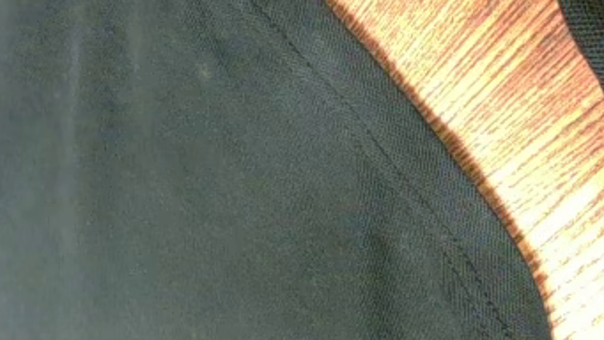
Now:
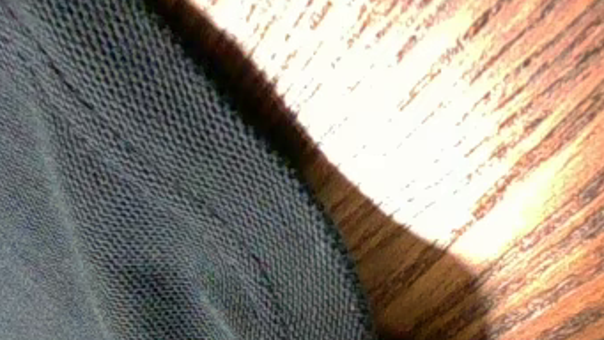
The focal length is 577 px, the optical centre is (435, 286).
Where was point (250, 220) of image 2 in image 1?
[446, 211]
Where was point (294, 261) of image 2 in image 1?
[463, 231]
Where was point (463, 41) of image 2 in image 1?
[551, 140]
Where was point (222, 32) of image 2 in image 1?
[451, 132]
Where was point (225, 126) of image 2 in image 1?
[446, 168]
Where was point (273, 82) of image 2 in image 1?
[469, 152]
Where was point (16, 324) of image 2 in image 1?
[263, 284]
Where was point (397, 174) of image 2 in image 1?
[516, 192]
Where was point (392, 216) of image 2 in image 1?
[510, 212]
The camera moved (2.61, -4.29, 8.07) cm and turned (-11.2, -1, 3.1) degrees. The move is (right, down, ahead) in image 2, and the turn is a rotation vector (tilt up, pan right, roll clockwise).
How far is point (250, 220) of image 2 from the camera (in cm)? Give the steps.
Same point in image 1: (446, 211)
Lens distortion: small
Corrected for the turn = (446, 211) rotated by (11.2, 1, -3.1) degrees = (449, 91)
Disparity in x = 449 - 250 = 199 px
Pixels from centre = 449 - 435 = 14 px
Depth = (focal length × move right - pixels from centre × move ahead) / disparity = (577 × 2.61 - 14 × 8.07) / 199 = (1505.97 - 112.98) / 199 = 1392.99 / 199 = 7.0 cm
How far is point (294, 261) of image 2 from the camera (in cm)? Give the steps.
Same point in image 1: (463, 231)
Lens distortion: small
Corrected for the turn = (463, 231) rotated by (11.2, 1, -3.1) degrees = (468, 112)
Disparity in x = 468 - 294 = 174 px
Pixels from centre = 468 - 435 = 33 px
Depth = (focal length × move right - pixels from centre × move ahead) / disparity = (577 × 2.61 - 33 × 8.07) / 174 = (1505.97 - 266.31) / 174 = 1239.66 / 174 = 7.1 cm
